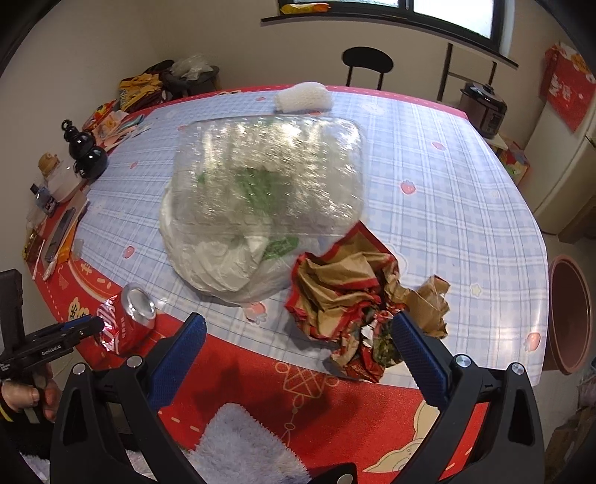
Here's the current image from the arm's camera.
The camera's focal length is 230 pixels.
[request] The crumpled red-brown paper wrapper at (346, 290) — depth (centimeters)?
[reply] Around 18.7 centimeters.
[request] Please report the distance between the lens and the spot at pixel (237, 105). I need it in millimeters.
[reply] It's about 509 millimeters away.
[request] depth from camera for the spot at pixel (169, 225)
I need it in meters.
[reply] Its depth is about 0.234 meters.
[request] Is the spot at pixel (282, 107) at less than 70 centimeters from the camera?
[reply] Yes
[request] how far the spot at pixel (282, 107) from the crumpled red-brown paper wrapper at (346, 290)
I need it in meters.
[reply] About 0.412 meters apart.
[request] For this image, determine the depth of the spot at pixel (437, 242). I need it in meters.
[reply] 0.260 meters, roughly.
